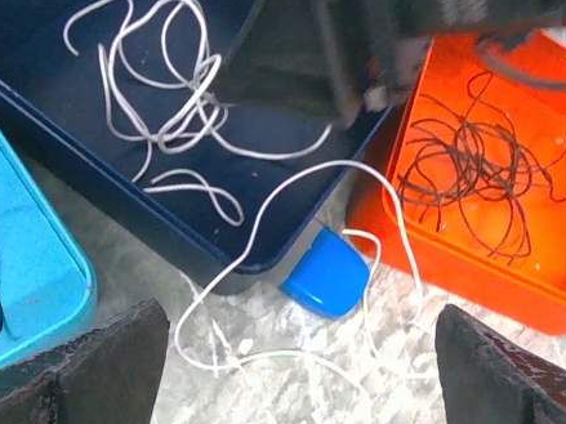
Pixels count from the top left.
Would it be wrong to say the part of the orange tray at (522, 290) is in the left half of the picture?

yes

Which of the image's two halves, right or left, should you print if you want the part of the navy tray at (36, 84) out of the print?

right

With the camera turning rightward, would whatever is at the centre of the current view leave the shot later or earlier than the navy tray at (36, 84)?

later

